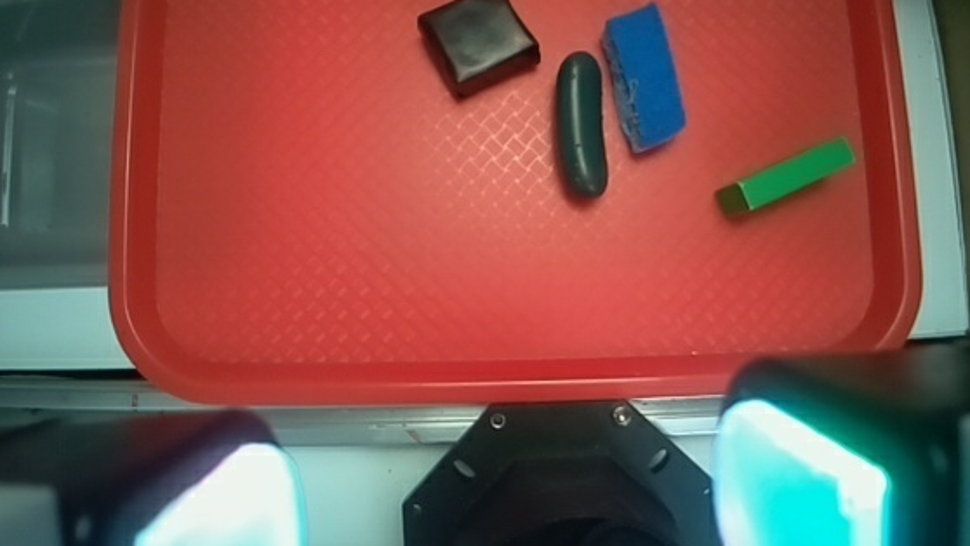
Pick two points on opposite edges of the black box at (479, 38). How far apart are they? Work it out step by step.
Real span: about 4.8 cm
Opposite edges: (434, 61), (518, 19)
Span in pixels = sqrt((518 - 434)^2 + (61 - 19)^2) = 94 px
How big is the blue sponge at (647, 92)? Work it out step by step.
Real span: about 7.1 cm
Opposite edges: (629, 12), (660, 146)
Span in pixels = sqrt((660 - 629)^2 + (146 - 12)^2) = 138 px
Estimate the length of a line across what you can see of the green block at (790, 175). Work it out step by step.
Real span: about 7.0 cm
Opposite edges: (722, 208), (851, 147)
Span in pixels = sqrt((851 - 722)^2 + (208 - 147)^2) = 143 px
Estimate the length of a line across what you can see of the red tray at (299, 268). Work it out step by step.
Real span: about 41.1 cm
Opposite edges: (115, 121), (904, 113)
Span in pixels = sqrt((904 - 115)^2 + (121 - 113)^2) = 789 px
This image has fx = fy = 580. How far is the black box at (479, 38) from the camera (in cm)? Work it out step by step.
Depth = focal length * real span / span in pixels = 580 * 4.8 / 94 = 29.6 cm
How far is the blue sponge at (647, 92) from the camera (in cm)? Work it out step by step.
Depth = focal length * real span / span in pixels = 580 * 7.1 / 138 = 29.8 cm
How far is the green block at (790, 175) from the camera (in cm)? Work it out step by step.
Depth = focal length * real span / span in pixels = 580 * 7.0 / 143 = 28.4 cm
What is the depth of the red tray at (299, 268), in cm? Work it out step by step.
Depth = focal length * real span / span in pixels = 580 * 41.1 / 789 = 30.2 cm
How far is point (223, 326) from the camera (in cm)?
28.8
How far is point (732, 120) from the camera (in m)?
0.303
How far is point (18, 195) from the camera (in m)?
0.295
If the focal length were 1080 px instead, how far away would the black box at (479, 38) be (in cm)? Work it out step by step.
Depth = focal length * real span / span in pixels = 1080 * 4.8 / 94 = 55.1 cm
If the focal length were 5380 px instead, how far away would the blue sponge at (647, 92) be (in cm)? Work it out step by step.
Depth = focal length * real span / span in pixels = 5380 * 7.1 / 138 = 276.8 cm
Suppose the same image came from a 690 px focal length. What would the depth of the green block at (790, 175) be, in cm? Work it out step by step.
Depth = focal length * real span / span in pixels = 690 * 7.0 / 143 = 33.8 cm
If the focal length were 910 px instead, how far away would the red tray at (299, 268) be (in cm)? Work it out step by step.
Depth = focal length * real span / span in pixels = 910 * 41.1 / 789 = 47.4 cm
